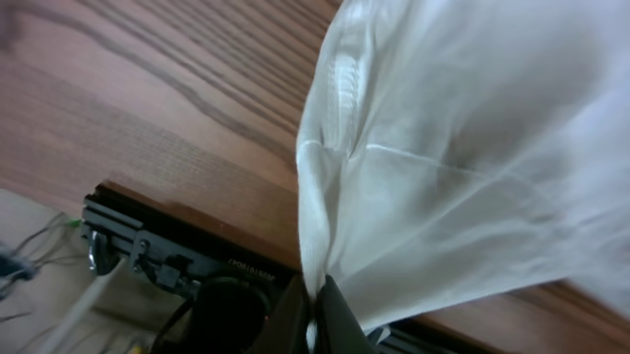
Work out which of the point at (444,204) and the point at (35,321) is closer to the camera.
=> the point at (444,204)
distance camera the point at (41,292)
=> approximately 1.576 m
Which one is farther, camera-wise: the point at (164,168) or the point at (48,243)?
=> the point at (48,243)
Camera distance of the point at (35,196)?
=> approximately 0.291 m
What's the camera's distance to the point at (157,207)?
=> approximately 0.281 m
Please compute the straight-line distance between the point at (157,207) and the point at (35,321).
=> approximately 2.051 m
